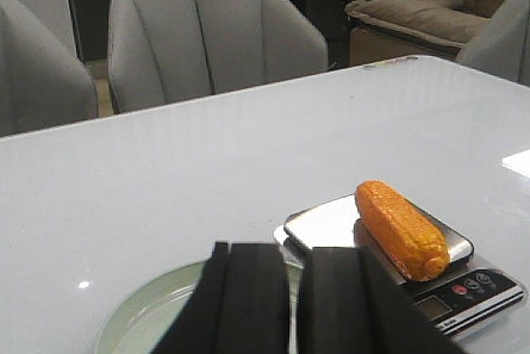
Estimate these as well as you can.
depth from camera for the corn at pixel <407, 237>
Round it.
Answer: 48 cm.
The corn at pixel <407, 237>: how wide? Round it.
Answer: 4 cm.
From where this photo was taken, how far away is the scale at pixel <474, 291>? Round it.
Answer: 50 cm.
